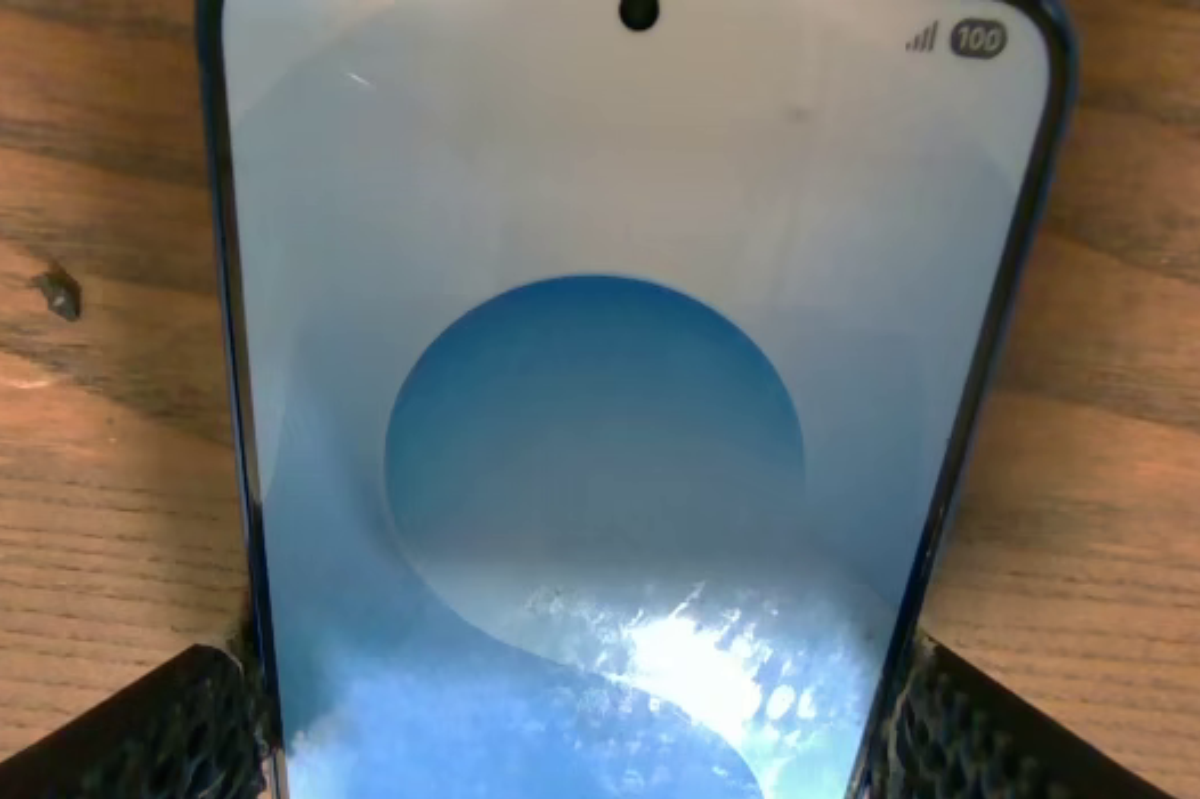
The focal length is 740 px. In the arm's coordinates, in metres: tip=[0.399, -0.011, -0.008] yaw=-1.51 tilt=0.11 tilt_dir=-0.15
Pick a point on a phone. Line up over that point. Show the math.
Phone: pixel (626, 229)
Where the gripper would land: (575, 673)
Gap right in the picture ≈ 0.004 m
Gap up in the picture ≈ 0.057 m
Picture right, in the arm's axes = (cos(yaw), sin(yaw)) = (cos(-1.51), sin(-1.51)) = (0.061, -0.998)
Picture up, in the arm's axes = (-sin(yaw), cos(yaw)) = (0.998, 0.061)
Move = gap right × picture right + gap up × picture up = 0.004 × (0.061, -0.998) + 0.057 × (0.998, 0.061) = (0.057, -0.001) m
New position = tip + move = (0.399, -0.011) + (0.057, -0.001) = (0.456, -0.012) m
Length of the move = √(0.057² + (-0.001)²) = 0.057 m
Lined up already (within 0.02 m)? 0.057 ≥ 0.02, so no
